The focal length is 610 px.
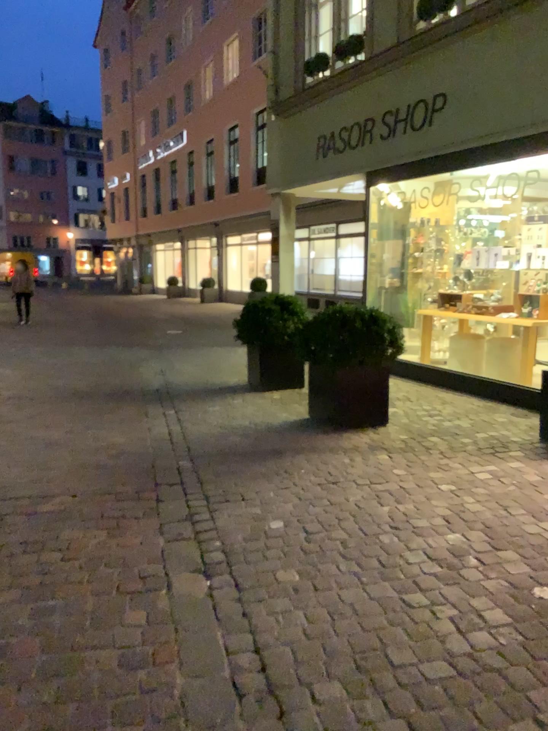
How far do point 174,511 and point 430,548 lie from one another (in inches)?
51.7

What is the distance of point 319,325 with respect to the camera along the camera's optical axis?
4695 mm

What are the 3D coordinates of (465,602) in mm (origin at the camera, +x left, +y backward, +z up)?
(-725, -2291, -924)

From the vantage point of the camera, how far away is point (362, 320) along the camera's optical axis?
4617 millimetres

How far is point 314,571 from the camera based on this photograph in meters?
2.56

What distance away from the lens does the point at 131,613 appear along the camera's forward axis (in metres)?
2.22

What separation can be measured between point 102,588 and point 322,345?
2.75m

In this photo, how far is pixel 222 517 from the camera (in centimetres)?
313

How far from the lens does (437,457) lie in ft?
13.1

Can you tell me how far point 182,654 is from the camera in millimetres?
2008

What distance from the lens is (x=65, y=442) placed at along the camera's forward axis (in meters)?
4.30

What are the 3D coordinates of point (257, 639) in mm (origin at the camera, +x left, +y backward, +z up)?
(55, -2094, -972)

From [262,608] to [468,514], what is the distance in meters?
1.31

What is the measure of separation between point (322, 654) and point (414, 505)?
135cm

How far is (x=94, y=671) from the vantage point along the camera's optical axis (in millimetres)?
1897

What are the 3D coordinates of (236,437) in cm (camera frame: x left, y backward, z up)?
(27, -460, -60)

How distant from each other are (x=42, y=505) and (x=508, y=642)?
7.51 feet

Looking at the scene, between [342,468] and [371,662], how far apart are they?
1908mm
